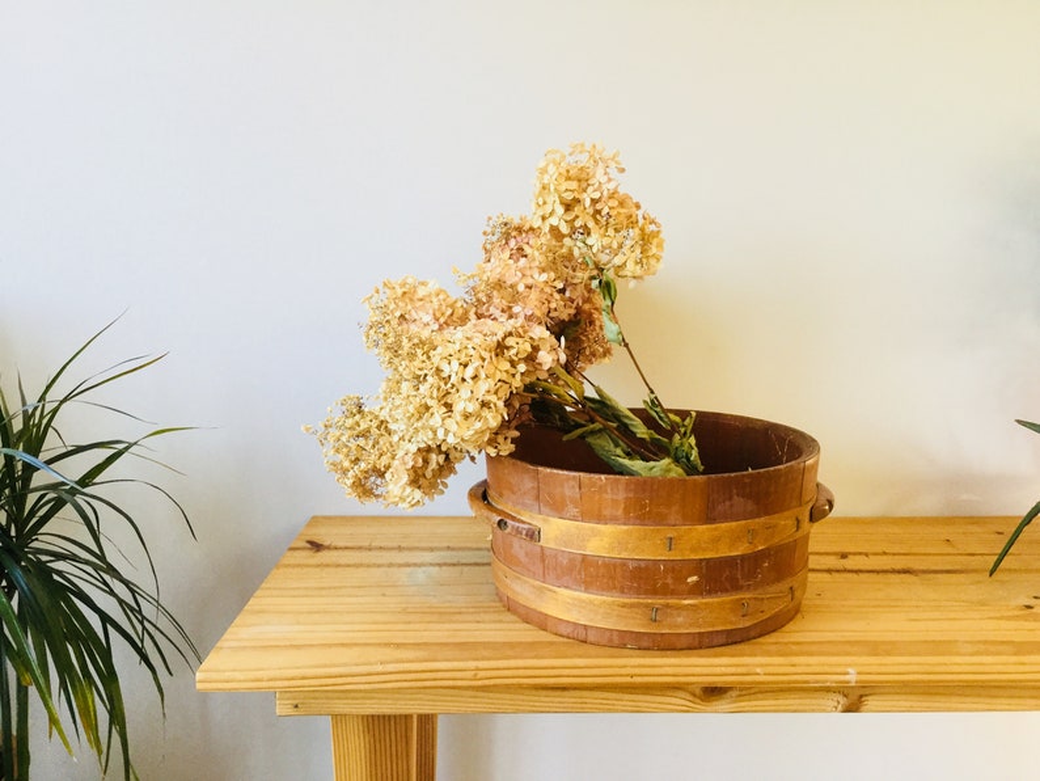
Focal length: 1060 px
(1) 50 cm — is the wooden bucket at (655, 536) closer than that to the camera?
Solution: No
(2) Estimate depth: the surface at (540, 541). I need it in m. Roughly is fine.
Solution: 0.99 m or so.
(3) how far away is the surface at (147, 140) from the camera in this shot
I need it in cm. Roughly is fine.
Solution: I'd estimate 130 cm.
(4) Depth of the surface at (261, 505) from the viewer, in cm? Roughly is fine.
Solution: 138 cm from the camera.
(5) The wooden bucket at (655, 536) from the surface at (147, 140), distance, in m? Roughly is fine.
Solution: Approximately 0.80 m.
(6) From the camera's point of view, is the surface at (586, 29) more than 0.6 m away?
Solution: Yes
